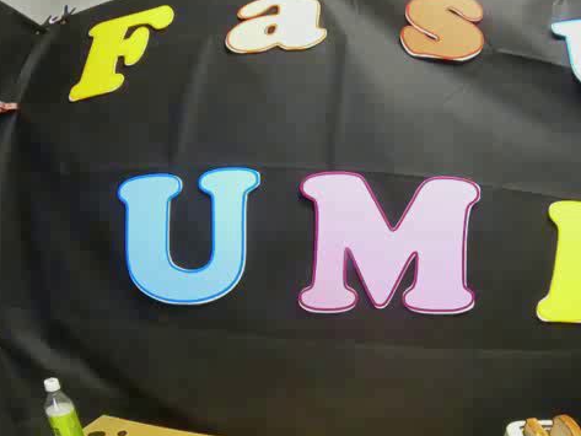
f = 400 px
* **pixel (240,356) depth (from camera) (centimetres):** 81.8
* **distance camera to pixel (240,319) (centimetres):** 82.8
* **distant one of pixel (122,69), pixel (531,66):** pixel (122,69)
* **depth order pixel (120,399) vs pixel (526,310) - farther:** pixel (120,399)
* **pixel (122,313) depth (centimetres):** 88.2
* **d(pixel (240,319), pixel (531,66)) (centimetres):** 98.4
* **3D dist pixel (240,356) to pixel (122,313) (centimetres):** 31.6
